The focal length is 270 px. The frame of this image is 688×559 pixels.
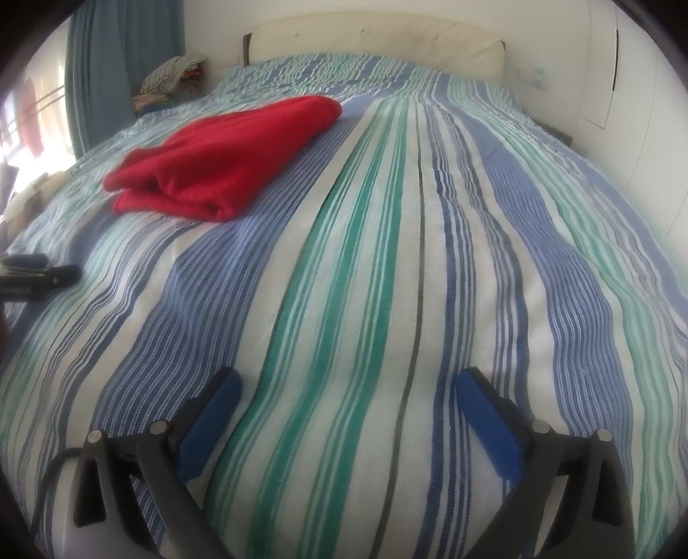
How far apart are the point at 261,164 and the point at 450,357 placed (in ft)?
0.568

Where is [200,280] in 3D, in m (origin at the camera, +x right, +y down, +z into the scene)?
(-0.072, -0.007, 0.115)

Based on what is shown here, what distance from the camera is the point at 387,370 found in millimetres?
89

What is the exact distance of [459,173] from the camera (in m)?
0.200

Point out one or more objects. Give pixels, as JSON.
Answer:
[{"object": "pale headboard", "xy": [374, 43]}, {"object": "blue curtain", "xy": [108, 73]}]

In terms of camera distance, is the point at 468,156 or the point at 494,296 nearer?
the point at 494,296

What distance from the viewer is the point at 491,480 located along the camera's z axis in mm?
63

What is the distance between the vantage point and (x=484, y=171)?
0.694 ft

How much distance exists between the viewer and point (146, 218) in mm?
162

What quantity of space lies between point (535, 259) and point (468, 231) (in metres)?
0.049

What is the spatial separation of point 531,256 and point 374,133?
0.215 meters

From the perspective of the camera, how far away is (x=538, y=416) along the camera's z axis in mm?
76

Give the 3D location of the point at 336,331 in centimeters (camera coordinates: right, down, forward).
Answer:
(-0.4, 1.3, 9.9)

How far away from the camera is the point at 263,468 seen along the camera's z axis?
6.7 cm

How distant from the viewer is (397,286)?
0.374 ft

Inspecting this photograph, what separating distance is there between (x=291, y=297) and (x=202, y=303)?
4.2 centimetres

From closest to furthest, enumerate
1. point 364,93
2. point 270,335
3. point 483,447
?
point 483,447 < point 270,335 < point 364,93

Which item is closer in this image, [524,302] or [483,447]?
[483,447]
